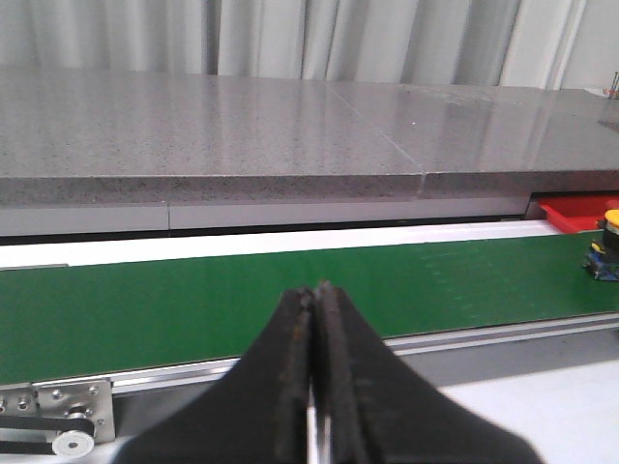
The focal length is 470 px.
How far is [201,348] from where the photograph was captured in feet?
1.282

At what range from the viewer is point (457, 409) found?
0.219 feet

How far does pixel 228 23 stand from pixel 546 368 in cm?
103.2

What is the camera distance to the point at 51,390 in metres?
0.350

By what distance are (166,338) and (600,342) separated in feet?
1.560

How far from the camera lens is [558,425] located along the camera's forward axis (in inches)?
17.23

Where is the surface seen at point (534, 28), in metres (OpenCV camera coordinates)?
(0.640, -0.521, 1.368)

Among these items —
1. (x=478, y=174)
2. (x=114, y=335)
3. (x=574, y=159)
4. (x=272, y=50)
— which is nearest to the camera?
(x=114, y=335)

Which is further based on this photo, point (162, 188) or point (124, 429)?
point (162, 188)

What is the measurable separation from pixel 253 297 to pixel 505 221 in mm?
518

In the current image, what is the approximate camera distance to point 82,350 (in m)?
0.379

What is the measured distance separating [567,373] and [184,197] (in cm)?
50.1

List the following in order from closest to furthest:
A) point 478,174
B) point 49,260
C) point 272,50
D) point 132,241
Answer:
point 49,260 < point 132,241 < point 478,174 < point 272,50

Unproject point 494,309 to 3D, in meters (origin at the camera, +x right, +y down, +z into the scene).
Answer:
(0.181, 0.098, 0.469)

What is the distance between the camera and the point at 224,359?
0.383m

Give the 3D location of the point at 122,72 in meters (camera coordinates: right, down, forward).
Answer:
(-0.456, -0.336, 1.159)

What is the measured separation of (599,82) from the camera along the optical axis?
1.481 meters

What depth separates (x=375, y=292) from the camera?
0.479 m

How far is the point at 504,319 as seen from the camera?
1.498 feet

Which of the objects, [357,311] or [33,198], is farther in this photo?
[33,198]

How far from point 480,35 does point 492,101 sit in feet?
0.887

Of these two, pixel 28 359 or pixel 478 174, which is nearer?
pixel 28 359

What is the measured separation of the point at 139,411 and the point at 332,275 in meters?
0.218
